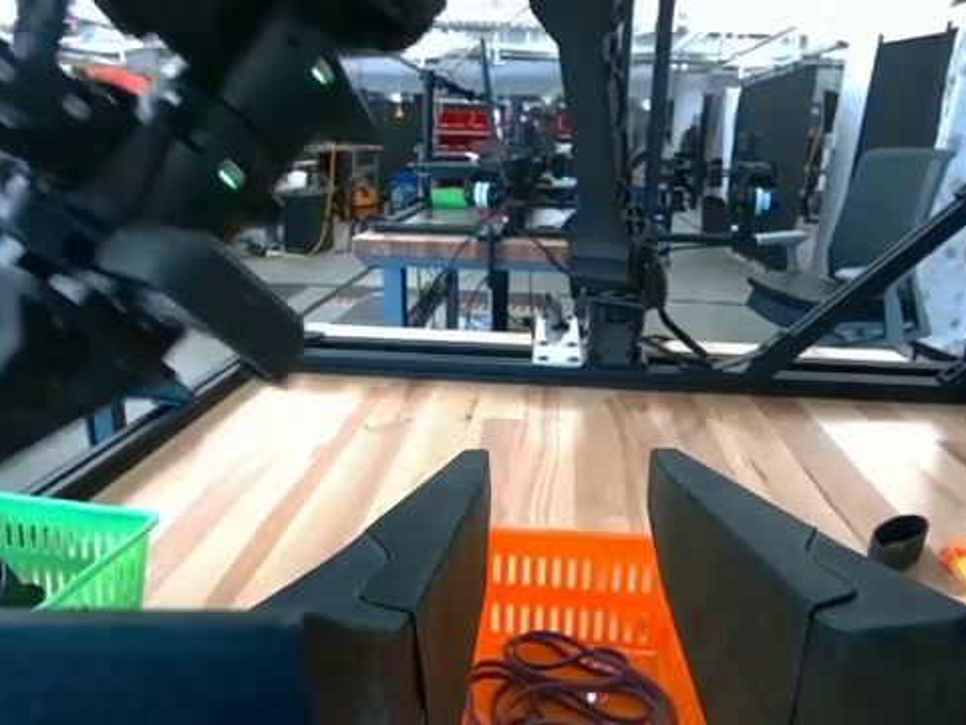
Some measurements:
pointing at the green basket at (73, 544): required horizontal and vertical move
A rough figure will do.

Left: 23cm; down: 13cm.

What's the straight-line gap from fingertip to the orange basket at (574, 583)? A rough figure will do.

21cm.

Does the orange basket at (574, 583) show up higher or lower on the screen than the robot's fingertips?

Lower.

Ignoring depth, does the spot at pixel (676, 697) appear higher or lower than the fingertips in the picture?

Lower.

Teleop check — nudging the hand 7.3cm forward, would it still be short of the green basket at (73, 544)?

Yes.

